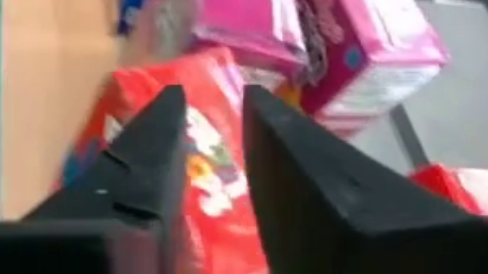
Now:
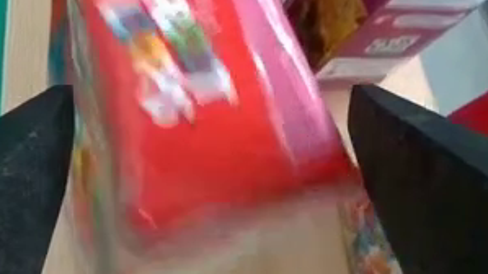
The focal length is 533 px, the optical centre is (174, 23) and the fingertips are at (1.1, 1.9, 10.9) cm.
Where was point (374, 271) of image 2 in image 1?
out of view
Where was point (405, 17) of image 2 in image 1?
[336, 120]
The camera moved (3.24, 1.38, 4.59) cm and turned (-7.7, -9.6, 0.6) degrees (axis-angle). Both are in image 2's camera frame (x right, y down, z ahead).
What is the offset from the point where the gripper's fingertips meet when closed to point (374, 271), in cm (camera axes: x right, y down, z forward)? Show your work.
Same point in image 1: out of view, so can't triangulate
Depth by eye ≈ 18.1 cm
Right of the camera = (x - centre x) * depth / focal length = (374 - 174) * 18.1 / 533 = 6.8 cm
Down from the camera = (y - centre y) * depth / focal length = (271 - 23) * 18.1 / 533 = 8.4 cm
Offset = (right, down, depth) - fingertips = (6.8, 8.4, 18.1) - (1.1, 1.9, 10.9) = (5.7, 6.5, 7.2) cm
Is that point where the fingertips would close? no
